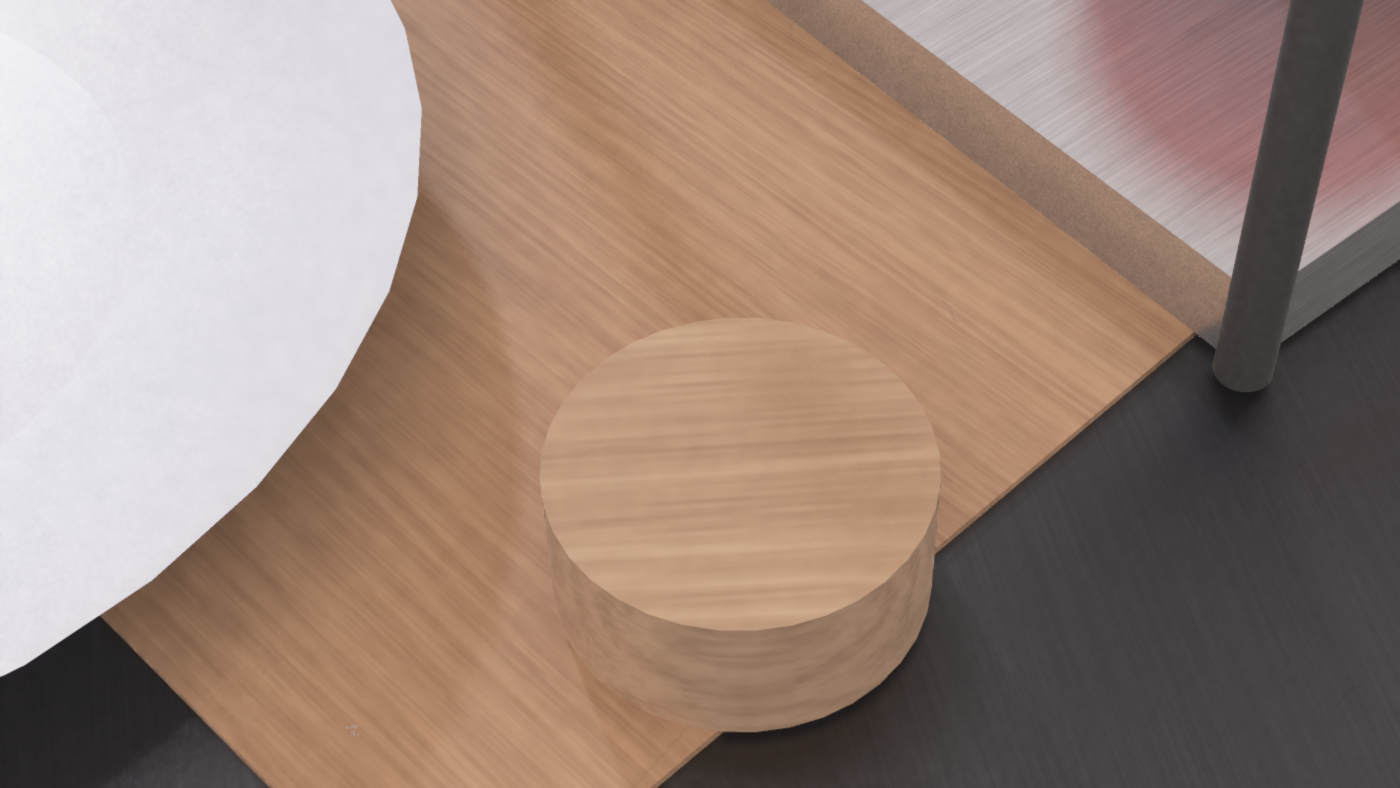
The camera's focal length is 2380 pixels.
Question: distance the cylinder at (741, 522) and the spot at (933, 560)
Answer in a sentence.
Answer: The distance separating the cylinder at (741, 522) and the spot at (933, 560) is roughly 2.9 cm.

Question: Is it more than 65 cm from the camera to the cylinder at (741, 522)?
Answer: No

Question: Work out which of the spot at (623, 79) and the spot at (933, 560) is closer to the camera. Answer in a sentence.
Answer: Measured from the camera, the closer of the spot at (623, 79) and the spot at (933, 560) is the spot at (933, 560).

